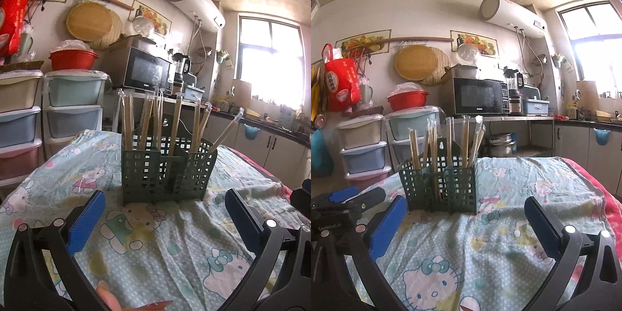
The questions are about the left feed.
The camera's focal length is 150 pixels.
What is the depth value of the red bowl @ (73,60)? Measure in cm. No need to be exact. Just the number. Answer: 53
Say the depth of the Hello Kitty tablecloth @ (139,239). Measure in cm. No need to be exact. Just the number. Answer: 19
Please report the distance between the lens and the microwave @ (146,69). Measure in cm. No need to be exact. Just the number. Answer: 83
